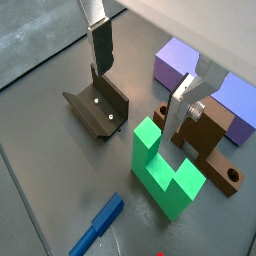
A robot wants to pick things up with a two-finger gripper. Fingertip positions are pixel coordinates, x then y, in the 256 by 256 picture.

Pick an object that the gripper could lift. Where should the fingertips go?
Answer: [[165, 219], [179, 151]]

